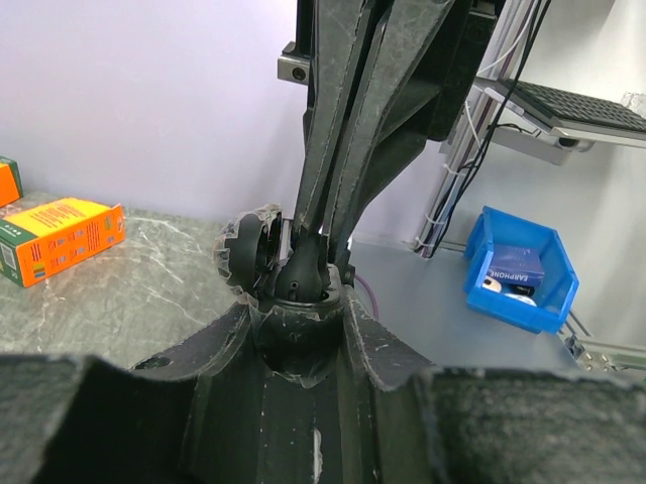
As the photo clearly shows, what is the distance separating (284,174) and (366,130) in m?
0.67

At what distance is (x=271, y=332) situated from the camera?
96mm

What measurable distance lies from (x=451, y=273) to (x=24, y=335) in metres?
0.70

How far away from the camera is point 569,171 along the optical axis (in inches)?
33.04

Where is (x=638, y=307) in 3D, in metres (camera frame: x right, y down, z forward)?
(0.827, 0.163, 1.020)

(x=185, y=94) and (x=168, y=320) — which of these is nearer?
(x=168, y=320)

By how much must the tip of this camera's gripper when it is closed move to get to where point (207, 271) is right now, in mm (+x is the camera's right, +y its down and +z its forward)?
(-178, 26, 486)

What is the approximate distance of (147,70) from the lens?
65.5cm

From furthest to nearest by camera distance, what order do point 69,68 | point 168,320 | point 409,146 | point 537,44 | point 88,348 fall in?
point 537,44 > point 69,68 > point 168,320 > point 88,348 > point 409,146

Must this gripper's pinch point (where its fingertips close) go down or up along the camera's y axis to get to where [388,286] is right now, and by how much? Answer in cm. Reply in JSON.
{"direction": "down", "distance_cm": 5.7}

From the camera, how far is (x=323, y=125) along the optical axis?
4.32 inches

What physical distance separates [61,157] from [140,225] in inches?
8.43

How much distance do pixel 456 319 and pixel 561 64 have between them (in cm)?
51.6

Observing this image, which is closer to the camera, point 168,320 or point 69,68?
point 168,320

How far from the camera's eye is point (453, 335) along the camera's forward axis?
63.2 cm

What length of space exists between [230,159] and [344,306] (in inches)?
26.57

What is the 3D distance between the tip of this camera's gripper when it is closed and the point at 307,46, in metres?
0.10

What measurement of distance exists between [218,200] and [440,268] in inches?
18.32

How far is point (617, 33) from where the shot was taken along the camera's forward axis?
0.70 metres

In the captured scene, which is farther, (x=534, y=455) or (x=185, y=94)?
(x=185, y=94)

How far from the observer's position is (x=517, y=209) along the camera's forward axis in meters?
0.87

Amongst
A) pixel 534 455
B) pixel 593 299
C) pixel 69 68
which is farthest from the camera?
pixel 593 299

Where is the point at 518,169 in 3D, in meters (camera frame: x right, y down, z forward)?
(0.415, -0.158, 0.830)

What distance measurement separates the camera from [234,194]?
780 millimetres

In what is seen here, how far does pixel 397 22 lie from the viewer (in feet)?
0.34

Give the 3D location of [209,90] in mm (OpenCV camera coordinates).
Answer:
(-193, -265, 675)

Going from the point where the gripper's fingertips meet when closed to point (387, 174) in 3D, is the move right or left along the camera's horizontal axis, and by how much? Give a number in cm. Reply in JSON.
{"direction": "right", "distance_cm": 3.0}
